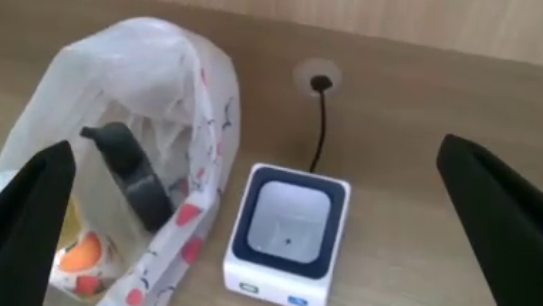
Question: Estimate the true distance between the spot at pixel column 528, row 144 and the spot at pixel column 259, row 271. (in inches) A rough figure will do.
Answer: 13

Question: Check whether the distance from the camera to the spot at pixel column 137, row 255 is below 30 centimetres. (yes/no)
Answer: No.

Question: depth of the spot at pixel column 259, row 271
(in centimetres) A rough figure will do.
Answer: 39

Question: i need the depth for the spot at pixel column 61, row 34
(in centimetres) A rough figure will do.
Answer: 64

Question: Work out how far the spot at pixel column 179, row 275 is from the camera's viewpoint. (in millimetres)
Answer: 413

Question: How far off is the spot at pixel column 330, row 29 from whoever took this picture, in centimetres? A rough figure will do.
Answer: 62

